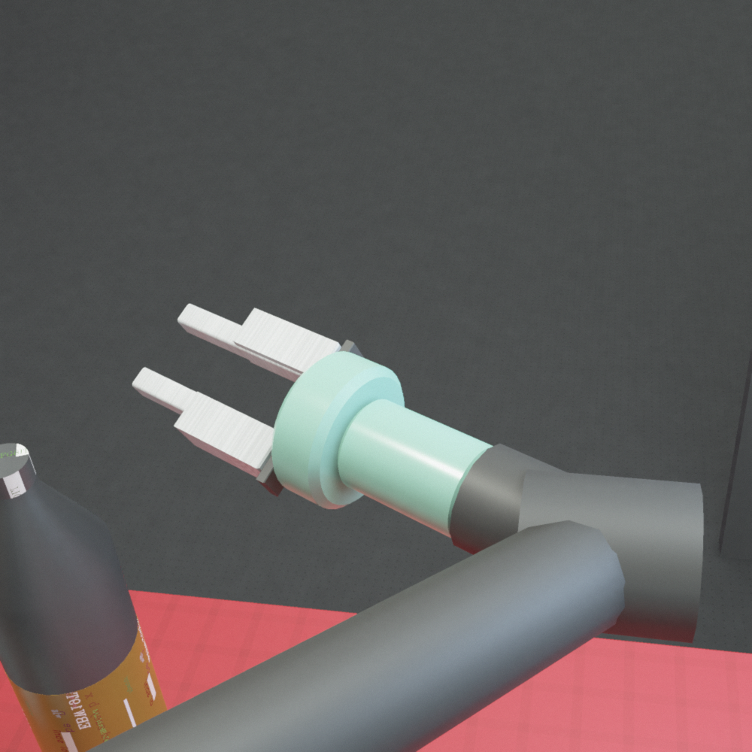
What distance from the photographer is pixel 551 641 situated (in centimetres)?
44.5

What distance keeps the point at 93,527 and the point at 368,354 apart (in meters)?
1.971

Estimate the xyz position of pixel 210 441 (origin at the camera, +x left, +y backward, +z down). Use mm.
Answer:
(92, -601, 36)

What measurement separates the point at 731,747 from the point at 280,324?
1.498ft

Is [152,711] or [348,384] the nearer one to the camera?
[348,384]

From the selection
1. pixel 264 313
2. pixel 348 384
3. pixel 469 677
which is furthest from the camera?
pixel 264 313

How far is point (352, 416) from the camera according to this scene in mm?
565

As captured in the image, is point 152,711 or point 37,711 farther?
point 152,711

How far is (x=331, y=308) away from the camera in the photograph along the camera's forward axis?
2783mm

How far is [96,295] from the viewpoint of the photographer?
9.565 ft

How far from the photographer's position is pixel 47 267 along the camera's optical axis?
305.3 cm

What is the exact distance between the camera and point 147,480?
232.0 cm

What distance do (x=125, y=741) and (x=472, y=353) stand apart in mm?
2265

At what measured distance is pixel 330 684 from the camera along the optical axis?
38.2 cm

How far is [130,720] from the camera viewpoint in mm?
715

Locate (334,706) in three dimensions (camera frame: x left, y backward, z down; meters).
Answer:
(0.014, -0.377, 0.115)

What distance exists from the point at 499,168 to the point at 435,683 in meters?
3.022

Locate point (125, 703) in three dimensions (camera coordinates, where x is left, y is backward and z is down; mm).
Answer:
(163, -705, 212)

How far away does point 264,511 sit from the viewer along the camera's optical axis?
7.283 ft

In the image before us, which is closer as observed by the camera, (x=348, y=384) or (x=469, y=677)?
(x=469, y=677)

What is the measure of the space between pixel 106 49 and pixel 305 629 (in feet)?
12.872

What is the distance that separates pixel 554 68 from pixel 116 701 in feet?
11.564

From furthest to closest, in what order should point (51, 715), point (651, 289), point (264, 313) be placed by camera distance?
point (651, 289)
point (51, 715)
point (264, 313)
